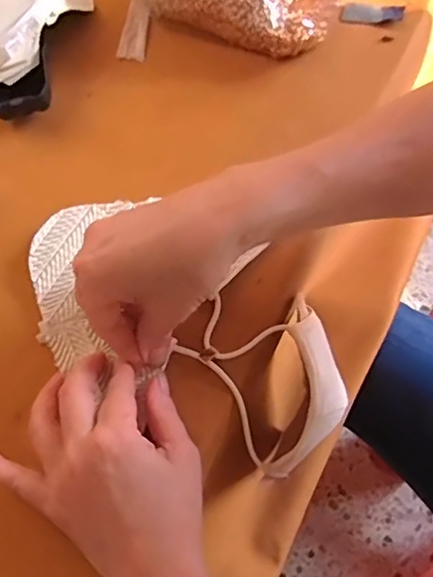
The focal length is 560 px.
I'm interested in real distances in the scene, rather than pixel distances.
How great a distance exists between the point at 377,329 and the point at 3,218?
314 millimetres

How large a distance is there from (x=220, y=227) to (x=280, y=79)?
0.230 metres

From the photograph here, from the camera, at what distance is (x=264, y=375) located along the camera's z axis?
47.5cm

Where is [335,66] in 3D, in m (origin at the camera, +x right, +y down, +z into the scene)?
(0.094, -0.173, 0.470)

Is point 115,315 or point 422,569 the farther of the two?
point 422,569

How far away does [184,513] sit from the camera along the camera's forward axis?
0.959ft

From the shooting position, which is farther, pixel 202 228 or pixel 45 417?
pixel 45 417

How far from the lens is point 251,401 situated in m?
0.475

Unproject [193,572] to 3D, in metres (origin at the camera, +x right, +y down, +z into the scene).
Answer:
(-0.012, 0.150, 0.279)

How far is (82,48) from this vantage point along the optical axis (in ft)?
1.644

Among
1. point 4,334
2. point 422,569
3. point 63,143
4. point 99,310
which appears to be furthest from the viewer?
point 422,569

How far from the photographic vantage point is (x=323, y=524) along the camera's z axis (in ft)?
3.107

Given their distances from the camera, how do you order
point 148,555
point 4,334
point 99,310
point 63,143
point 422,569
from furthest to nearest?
point 422,569 > point 63,143 > point 4,334 > point 99,310 > point 148,555

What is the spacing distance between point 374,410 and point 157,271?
281 millimetres

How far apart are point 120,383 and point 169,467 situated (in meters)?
0.063

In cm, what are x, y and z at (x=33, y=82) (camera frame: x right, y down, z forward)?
(-14.7, -16.3, 47.1)

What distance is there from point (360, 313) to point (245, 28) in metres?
0.244

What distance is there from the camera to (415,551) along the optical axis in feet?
3.038

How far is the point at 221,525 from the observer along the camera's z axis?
43.3 centimetres

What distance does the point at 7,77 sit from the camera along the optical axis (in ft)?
1.509

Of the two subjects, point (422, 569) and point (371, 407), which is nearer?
point (371, 407)

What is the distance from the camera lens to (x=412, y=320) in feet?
1.625

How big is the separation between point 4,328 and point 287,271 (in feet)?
0.665
